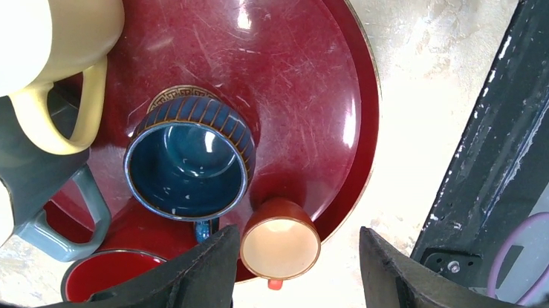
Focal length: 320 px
Q: Suppose the arm on whichever side of the frame is closer handles the mug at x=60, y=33. Is that the left-side arm?
A: yes
Q: Seen from the camera, to align the gripper with the mug, should I move the gripper left or right?
A: left
